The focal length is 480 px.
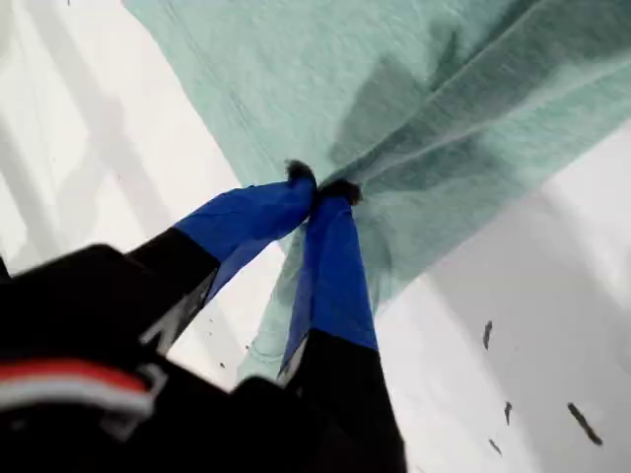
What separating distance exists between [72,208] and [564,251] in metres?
0.438

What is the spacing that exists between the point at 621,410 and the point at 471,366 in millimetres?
60

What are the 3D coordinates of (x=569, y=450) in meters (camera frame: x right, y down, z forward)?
(0.108, 0.091, 0.206)

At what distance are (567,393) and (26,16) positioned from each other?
0.506 m

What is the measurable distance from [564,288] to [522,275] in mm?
16

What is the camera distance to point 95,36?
1.237 feet

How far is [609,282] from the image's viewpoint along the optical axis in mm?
183

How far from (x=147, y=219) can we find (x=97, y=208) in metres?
0.080

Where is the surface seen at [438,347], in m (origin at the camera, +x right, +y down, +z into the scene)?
(0.061, 0.054, 0.235)

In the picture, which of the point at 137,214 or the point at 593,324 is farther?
the point at 137,214

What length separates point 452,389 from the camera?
238 mm

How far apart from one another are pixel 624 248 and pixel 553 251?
0.077ft

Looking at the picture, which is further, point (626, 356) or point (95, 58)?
point (95, 58)

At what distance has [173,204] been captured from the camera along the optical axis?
0.367m

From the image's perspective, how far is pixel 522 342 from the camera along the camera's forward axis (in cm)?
21.1

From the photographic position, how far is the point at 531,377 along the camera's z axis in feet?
0.692

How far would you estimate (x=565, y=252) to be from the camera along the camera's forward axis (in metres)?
0.189

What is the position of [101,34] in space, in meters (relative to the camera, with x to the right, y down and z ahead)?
(-0.161, -0.154, 0.372)

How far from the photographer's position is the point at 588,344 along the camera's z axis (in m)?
0.194

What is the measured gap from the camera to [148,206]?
15.35 inches

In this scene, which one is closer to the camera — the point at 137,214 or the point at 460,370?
the point at 460,370
